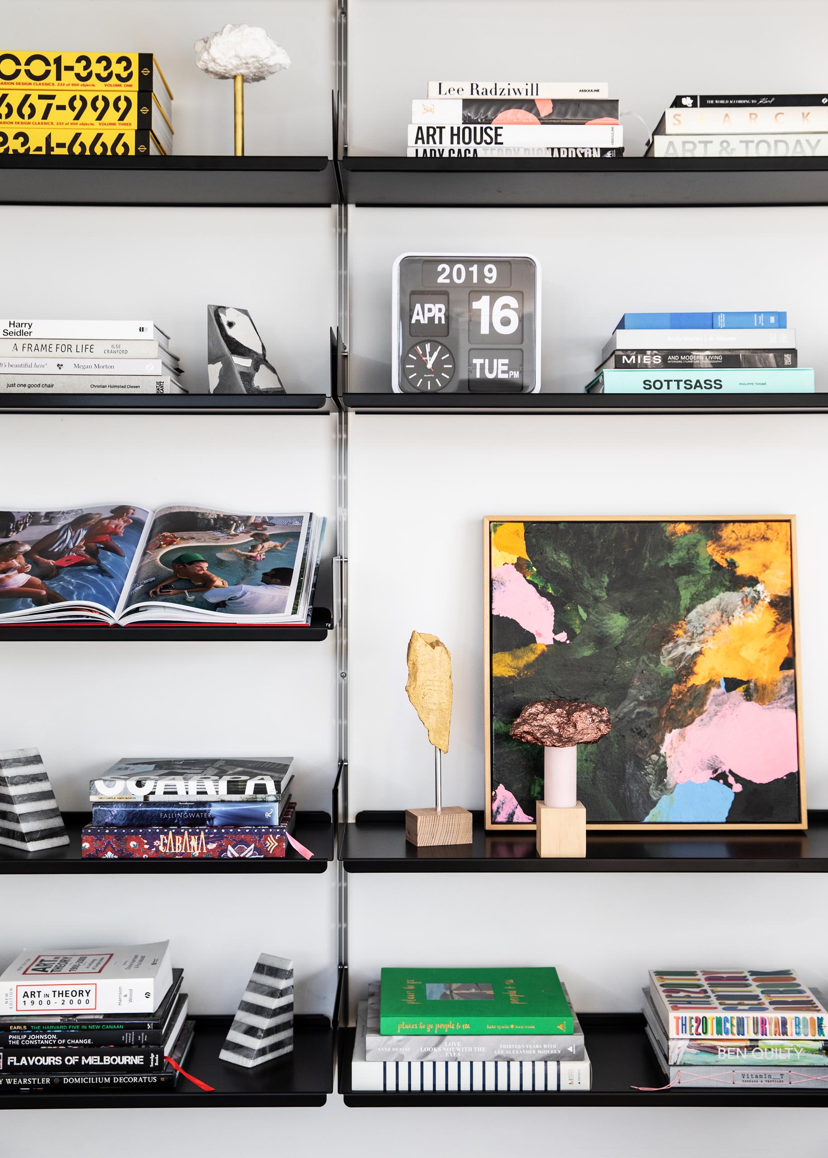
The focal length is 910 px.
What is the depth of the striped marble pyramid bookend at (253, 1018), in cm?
154.0
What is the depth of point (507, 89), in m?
1.484
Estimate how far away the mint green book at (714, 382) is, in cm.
147.6
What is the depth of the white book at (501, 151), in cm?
148.4
